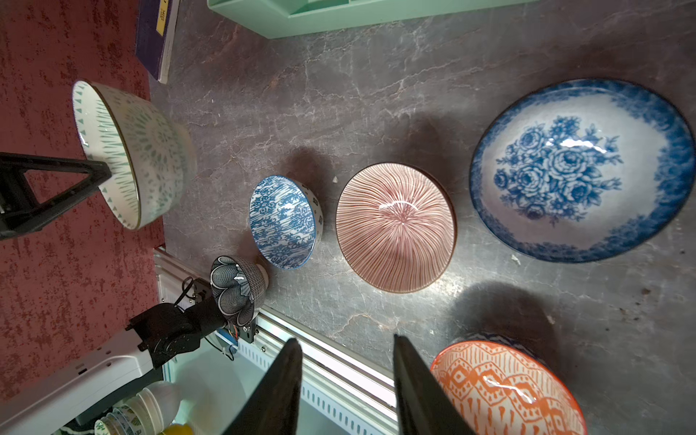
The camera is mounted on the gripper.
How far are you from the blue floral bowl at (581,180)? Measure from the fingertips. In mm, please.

233 mm from the fingertips.

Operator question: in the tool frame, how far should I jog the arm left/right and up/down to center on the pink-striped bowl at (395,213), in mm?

You'd move 55 mm right and 32 mm down.

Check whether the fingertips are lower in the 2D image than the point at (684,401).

No.

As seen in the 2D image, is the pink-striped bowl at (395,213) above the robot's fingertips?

Yes.

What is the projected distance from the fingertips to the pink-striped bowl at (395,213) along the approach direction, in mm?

Approx. 177 mm.

